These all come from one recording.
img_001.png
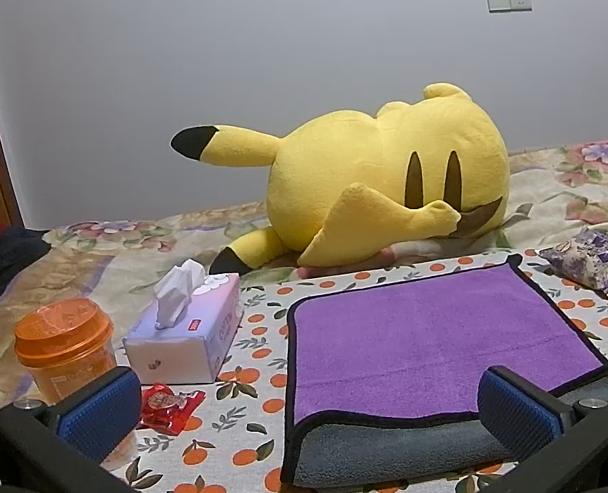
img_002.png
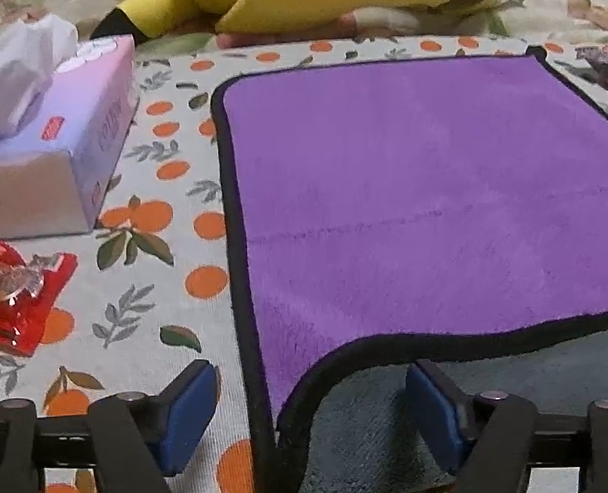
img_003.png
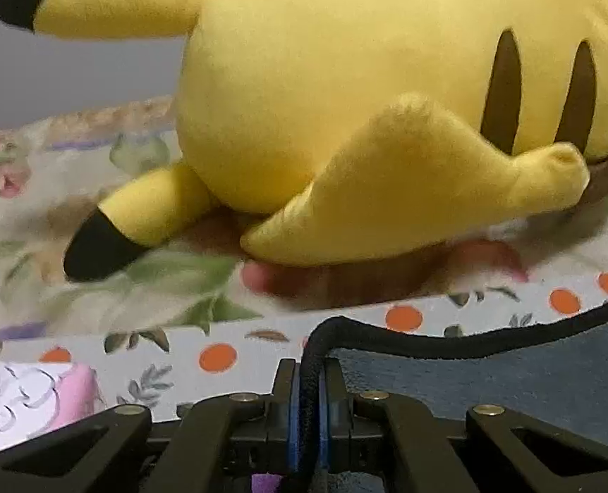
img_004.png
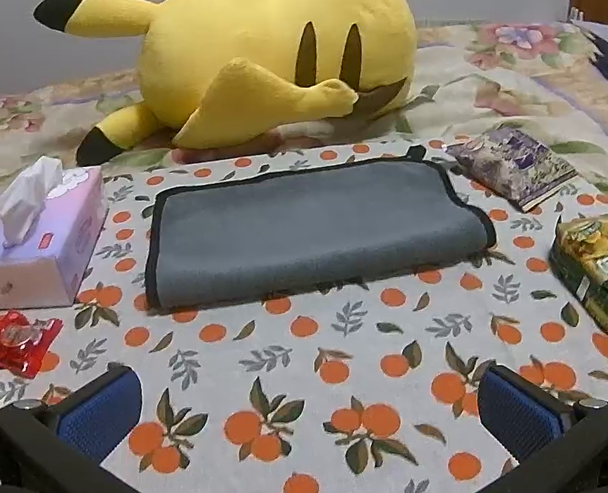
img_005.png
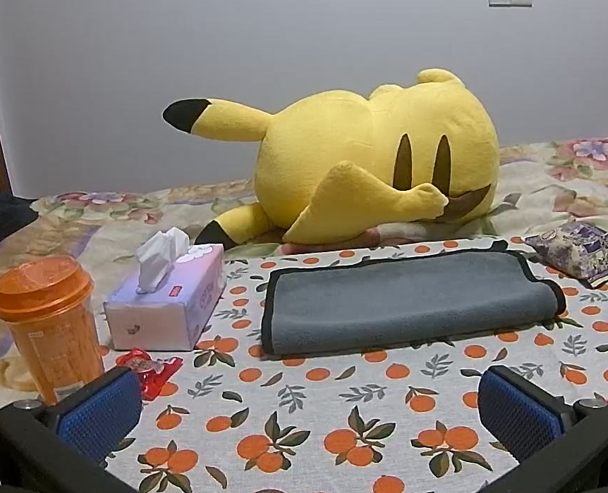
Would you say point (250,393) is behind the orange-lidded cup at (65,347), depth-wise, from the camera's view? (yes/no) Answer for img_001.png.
yes

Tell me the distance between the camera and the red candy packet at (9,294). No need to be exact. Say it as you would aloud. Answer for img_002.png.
twenty-two centimetres

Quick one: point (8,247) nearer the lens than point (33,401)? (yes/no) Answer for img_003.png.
no

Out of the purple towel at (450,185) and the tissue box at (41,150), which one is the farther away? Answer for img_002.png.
the purple towel

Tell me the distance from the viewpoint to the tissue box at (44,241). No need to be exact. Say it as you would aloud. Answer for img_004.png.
forty-one centimetres

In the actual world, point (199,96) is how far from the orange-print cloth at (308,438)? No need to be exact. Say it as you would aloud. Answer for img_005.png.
one hundred sixty-two centimetres

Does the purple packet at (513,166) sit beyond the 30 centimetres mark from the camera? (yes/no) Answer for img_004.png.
yes

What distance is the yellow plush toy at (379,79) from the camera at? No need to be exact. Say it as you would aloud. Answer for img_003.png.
thirty-one centimetres

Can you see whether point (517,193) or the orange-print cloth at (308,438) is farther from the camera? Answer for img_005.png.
point (517,193)

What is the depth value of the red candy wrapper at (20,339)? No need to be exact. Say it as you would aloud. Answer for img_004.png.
thirty-eight centimetres

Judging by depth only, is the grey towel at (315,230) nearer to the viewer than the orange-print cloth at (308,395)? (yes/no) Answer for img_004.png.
no

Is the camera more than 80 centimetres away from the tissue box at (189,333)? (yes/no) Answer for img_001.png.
no

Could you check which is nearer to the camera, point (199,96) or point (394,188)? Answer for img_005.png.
point (394,188)

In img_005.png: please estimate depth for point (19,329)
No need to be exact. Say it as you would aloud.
thirty-five centimetres

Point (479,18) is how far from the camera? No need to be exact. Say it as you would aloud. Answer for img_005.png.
one hundred sixty-eight centimetres

